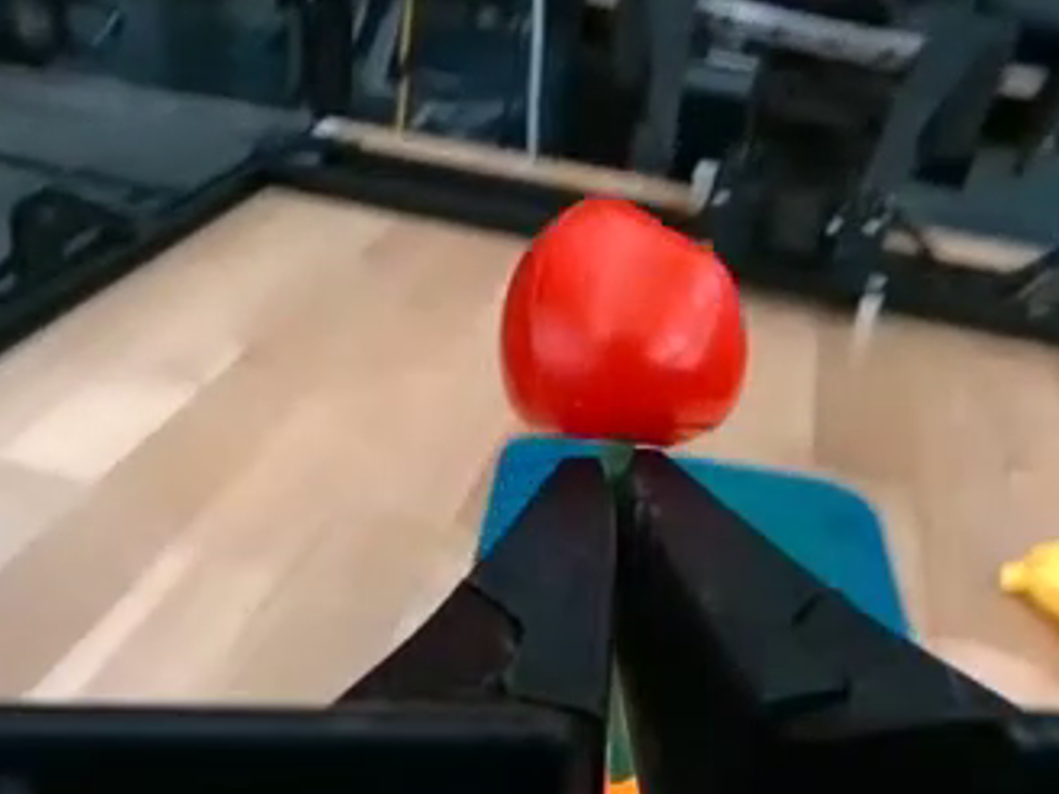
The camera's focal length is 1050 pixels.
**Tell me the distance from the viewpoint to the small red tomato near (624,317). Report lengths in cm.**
9.8

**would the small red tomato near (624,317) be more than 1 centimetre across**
Yes

